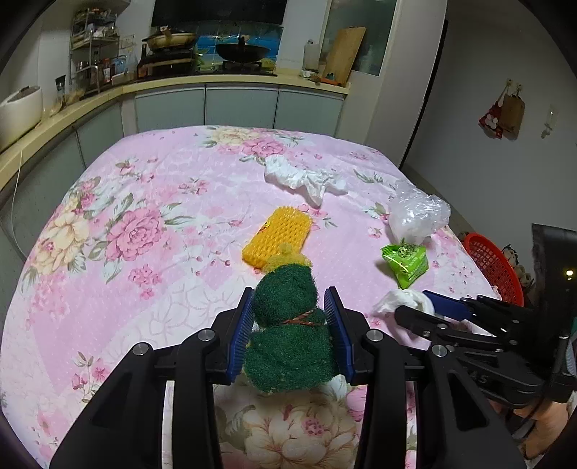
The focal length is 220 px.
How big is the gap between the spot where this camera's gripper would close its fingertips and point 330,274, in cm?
9.1

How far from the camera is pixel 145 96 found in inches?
28.52

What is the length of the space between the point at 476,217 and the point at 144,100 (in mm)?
2596

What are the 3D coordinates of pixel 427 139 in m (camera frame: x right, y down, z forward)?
(1.503, -1.075, 1.871)

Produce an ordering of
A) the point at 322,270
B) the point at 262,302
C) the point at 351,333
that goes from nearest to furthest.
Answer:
the point at 351,333 < the point at 262,302 < the point at 322,270

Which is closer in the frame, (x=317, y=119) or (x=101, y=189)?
(x=101, y=189)

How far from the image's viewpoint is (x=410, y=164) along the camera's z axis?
2186 mm

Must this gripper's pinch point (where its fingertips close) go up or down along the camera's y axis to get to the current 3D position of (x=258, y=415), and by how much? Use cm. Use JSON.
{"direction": "down", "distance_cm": 8.2}

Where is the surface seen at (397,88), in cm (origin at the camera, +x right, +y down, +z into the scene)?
(52.2, -71.5, 77.9)

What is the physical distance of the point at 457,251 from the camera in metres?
0.26

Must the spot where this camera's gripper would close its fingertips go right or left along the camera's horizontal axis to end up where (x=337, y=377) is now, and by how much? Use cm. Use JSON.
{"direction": "right", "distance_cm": 3.7}

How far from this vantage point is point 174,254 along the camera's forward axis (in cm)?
19.5

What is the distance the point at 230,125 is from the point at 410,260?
107.2 cm

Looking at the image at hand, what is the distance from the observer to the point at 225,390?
0.12 metres

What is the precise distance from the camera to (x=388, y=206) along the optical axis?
0.32 m

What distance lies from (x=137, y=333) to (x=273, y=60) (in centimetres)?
168.9

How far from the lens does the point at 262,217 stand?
253 mm

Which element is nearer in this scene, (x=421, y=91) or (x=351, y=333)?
(x=351, y=333)

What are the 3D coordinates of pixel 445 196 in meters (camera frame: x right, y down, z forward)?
(1.613, -0.441, 1.822)

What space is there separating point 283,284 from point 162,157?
0.34m

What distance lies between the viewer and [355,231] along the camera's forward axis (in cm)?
26.2

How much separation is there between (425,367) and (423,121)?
2639 mm

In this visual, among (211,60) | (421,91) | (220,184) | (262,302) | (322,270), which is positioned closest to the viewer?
(262,302)

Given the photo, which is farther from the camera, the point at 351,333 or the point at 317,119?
the point at 317,119

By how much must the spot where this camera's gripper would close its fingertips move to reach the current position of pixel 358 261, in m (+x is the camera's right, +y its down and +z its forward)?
(0.076, -0.012, 0.098)

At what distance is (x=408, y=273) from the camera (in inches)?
7.89

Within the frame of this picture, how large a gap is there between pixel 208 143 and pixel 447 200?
2.30 meters
